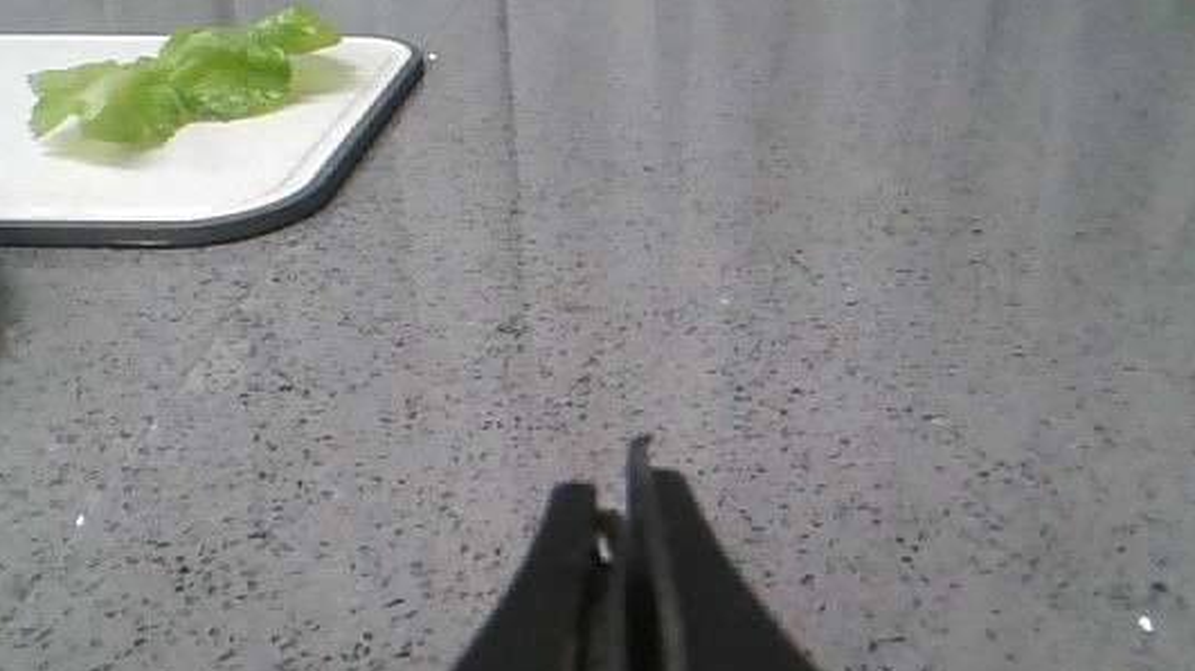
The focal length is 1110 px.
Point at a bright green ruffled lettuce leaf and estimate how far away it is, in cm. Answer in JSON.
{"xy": [214, 73], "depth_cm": 48.3}
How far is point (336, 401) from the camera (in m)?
0.290
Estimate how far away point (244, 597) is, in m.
0.227
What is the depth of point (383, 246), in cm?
37.5
